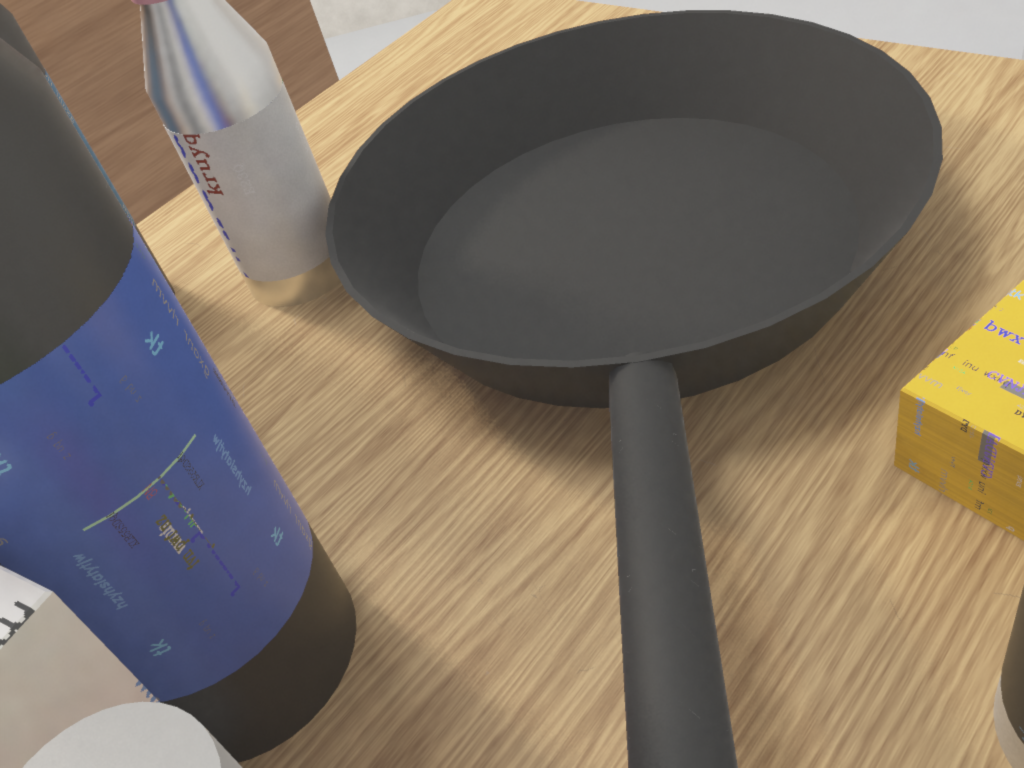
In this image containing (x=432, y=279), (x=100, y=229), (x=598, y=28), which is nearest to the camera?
(x=100, y=229)

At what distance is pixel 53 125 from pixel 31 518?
0.267 ft

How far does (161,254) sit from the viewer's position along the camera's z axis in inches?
19.56

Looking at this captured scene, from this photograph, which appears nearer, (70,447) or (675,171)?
(70,447)

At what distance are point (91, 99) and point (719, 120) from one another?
457 millimetres

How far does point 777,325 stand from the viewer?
30.7 centimetres

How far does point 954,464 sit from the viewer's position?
0.287 metres

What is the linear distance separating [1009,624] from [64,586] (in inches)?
9.53

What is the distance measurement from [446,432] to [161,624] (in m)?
0.145

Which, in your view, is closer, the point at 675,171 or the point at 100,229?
the point at 100,229

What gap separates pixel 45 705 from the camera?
195 mm

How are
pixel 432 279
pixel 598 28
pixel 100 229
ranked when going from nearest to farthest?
pixel 100 229 → pixel 432 279 → pixel 598 28

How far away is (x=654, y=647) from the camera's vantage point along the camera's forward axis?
21.3cm

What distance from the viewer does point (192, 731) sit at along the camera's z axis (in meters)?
0.119

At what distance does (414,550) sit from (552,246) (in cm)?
15.8

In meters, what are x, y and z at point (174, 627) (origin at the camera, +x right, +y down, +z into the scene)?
(-0.083, 0.060, 0.243)

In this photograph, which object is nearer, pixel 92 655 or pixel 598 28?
pixel 92 655

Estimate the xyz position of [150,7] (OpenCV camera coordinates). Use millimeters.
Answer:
(-132, -138, 359)

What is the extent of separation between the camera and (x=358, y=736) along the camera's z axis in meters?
0.285

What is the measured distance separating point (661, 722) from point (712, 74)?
0.347 meters

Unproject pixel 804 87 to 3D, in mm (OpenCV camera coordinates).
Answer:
(129, -131, 434)

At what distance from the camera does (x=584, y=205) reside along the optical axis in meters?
0.441

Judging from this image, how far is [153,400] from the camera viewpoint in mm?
214
